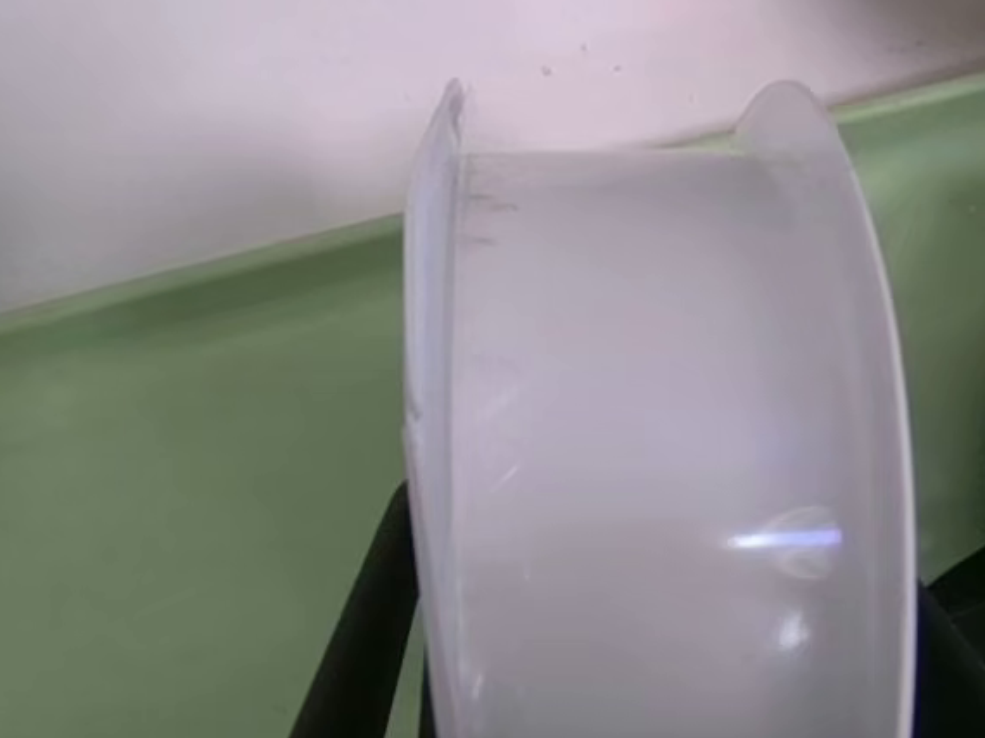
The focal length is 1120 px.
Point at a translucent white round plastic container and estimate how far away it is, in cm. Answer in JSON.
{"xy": [652, 355], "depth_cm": 8.4}
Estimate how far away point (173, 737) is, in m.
0.18
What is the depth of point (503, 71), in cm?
18.8
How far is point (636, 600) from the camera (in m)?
0.08
